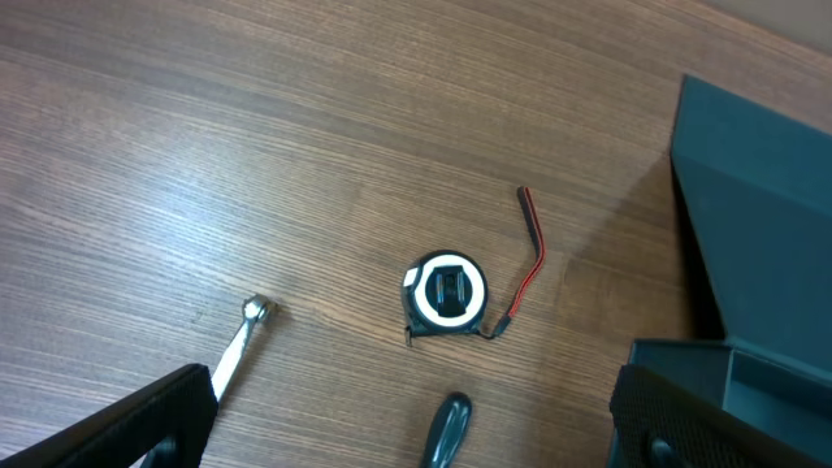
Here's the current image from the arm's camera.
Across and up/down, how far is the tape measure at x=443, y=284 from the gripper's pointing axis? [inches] You'd move 0.7 in right and 2.8 in down.
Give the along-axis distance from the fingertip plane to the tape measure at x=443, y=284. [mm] That'd be 151 mm.
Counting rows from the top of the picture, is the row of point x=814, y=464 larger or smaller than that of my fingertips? The row number is larger for point x=814, y=464.
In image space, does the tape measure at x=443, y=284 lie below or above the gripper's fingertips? The tape measure at x=443, y=284 appears above the gripper's fingertips in the camera image.
